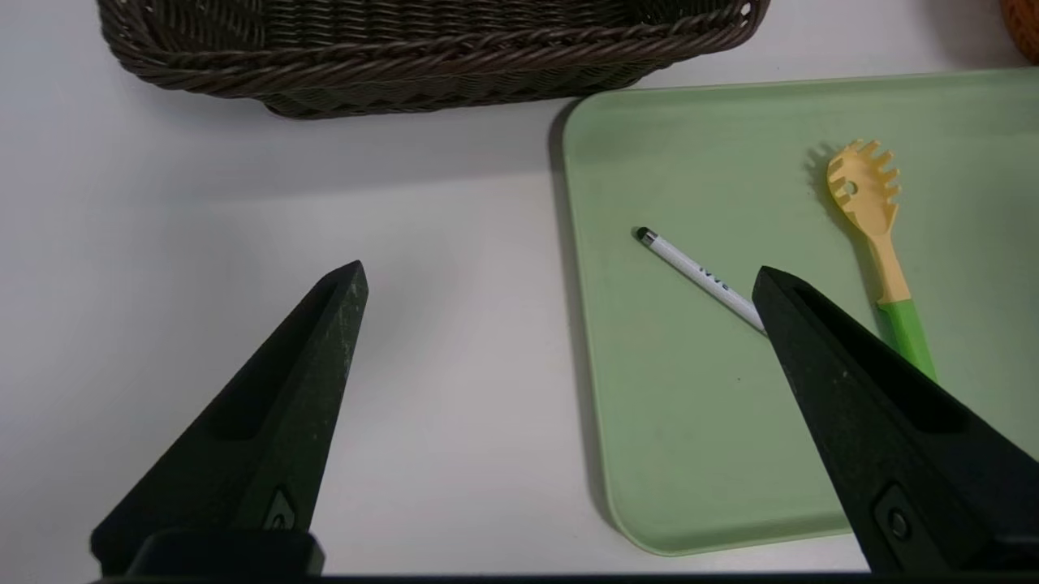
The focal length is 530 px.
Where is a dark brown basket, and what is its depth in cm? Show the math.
Position in the image: (423, 56)
Edges: (118, 60), (684, 60)
Apparent size = 684 − 118 = 566 px
Actual size ≈ 25.0 cm
Distance = focal length × actual size / apparent size = 530 × 25.0 / 566 = 23.4 cm
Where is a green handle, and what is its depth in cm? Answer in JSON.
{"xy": [909, 334], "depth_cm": 30.0}
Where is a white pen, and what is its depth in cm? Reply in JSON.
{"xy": [701, 277], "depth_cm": 30.6}
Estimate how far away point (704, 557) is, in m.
0.282
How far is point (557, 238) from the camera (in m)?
0.314
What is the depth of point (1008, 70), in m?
0.352
